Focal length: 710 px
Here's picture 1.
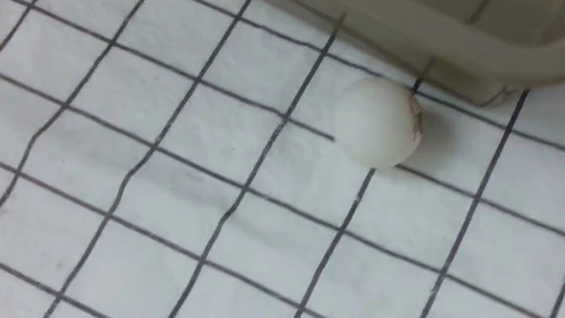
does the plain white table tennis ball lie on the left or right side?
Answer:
right
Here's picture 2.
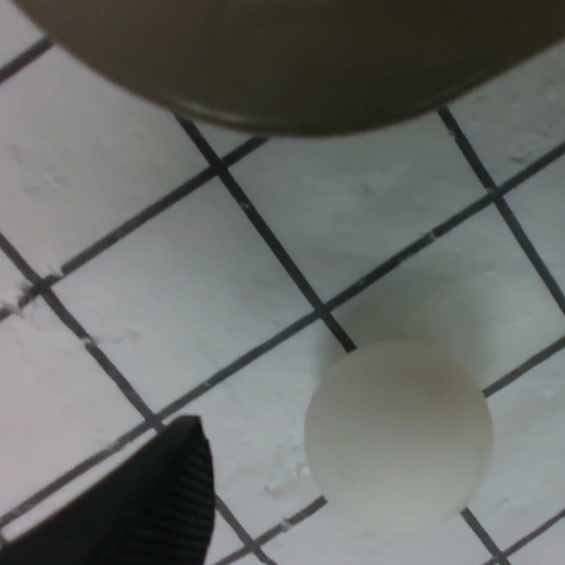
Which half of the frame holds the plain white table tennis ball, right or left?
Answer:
right
